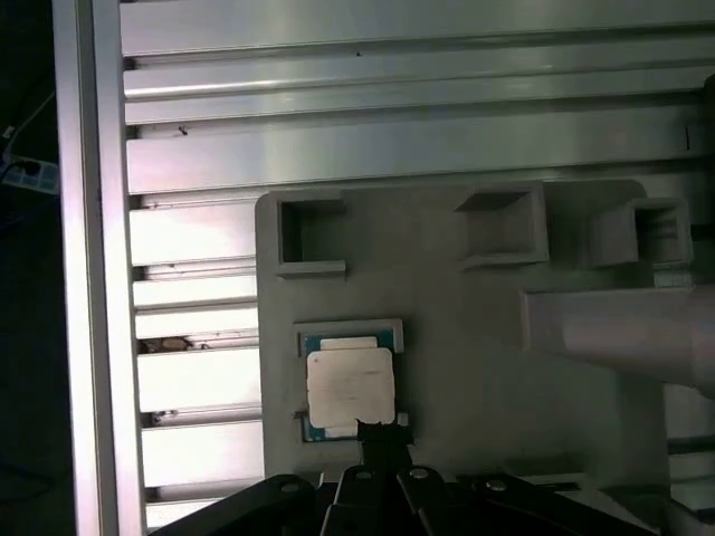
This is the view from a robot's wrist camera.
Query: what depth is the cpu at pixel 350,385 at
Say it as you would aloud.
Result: twenty-two centimetres
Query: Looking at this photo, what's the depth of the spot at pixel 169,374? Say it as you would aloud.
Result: twenty-four centimetres
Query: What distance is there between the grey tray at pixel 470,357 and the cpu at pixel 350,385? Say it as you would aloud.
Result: seven centimetres
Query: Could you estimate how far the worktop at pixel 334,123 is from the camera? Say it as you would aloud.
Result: twenty-five centimetres
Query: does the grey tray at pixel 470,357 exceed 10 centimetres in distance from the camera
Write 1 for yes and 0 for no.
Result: 1
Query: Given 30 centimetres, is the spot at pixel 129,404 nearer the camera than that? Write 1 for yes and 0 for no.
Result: 1
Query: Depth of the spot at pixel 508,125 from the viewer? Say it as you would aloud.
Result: twenty-five centimetres
